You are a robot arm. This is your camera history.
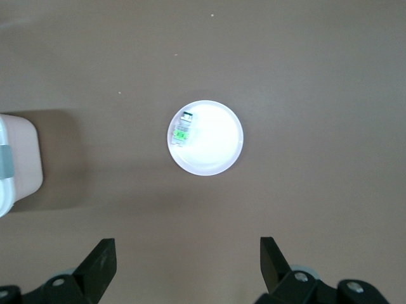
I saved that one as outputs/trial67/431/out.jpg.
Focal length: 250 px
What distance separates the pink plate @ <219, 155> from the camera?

61.7 cm

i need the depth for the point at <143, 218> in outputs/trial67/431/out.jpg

63.9 cm

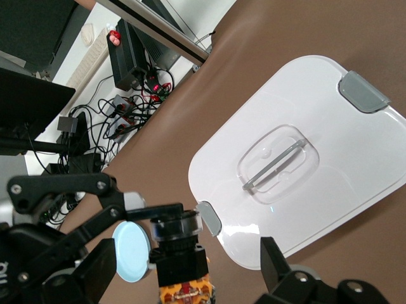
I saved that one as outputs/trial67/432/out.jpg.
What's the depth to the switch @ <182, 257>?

13.9 cm

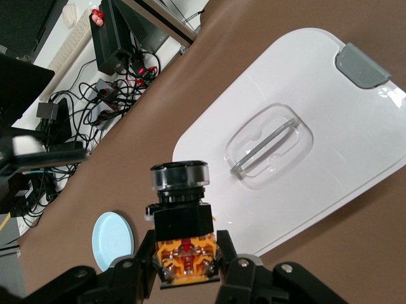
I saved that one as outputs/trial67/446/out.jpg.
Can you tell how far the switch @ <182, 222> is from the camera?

13.0 cm

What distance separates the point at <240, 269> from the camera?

11.0 cm

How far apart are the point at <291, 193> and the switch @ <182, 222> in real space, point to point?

24.1 cm

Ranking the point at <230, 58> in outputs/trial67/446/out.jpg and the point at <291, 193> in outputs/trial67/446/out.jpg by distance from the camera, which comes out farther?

the point at <230, 58> in outputs/trial67/446/out.jpg

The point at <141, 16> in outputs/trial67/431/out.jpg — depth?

58.8 cm

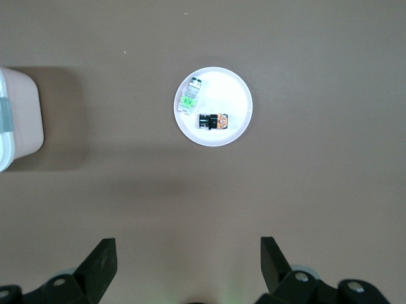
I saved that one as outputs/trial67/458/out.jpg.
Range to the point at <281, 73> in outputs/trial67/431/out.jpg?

59.9 cm

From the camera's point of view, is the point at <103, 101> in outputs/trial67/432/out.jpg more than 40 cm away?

yes

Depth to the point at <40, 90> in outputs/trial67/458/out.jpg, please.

59.5 cm

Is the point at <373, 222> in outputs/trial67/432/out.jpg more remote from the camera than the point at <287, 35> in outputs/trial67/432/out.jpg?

no

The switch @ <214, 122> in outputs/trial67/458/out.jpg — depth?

58.4 cm

